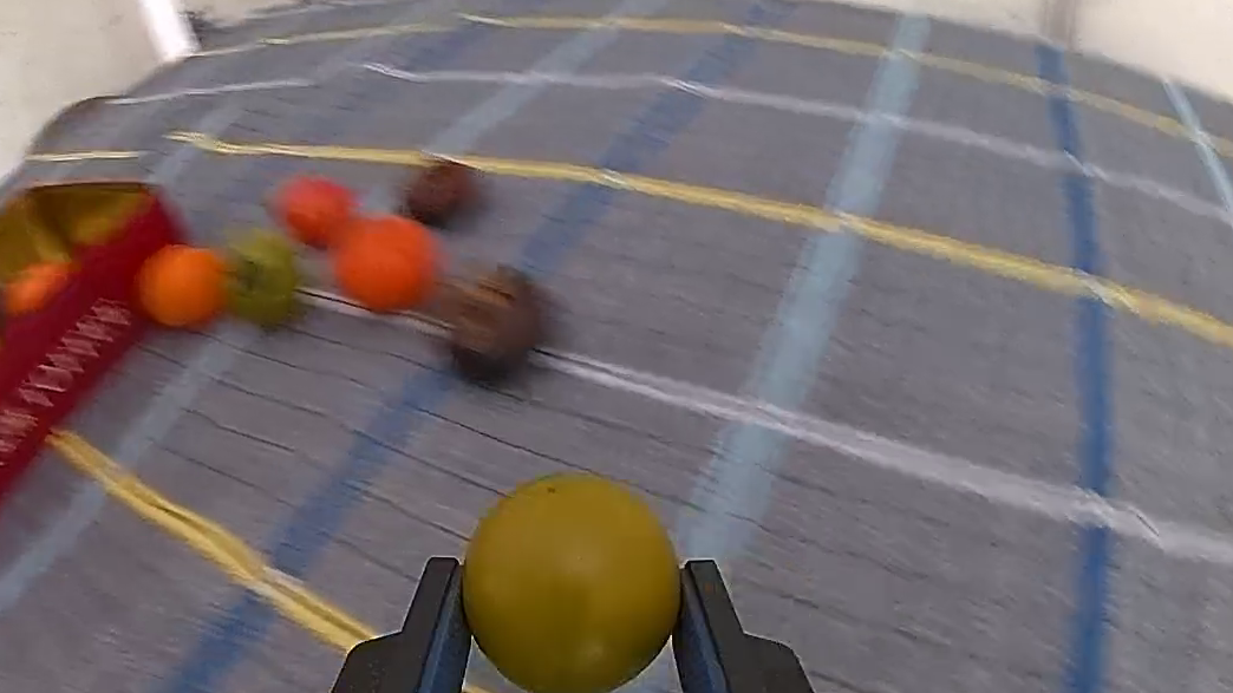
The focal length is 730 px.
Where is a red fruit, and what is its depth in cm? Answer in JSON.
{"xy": [313, 207], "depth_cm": 30.0}
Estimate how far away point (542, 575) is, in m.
0.10
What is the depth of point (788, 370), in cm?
22.1
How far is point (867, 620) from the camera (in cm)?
16.1
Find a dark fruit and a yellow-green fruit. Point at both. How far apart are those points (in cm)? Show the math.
Dark fruit: at (497, 313), depth ≈ 22.6 cm
Yellow-green fruit: at (569, 569), depth ≈ 9.6 cm
Offset in the image plane ≈ 5.4 cm
Depth offset = 22.6 − 9.6 = 13.0 cm
Distance = √(offset in the image plane² + depth offset²) = √(5.4² + 13.0²) = 14.1 cm
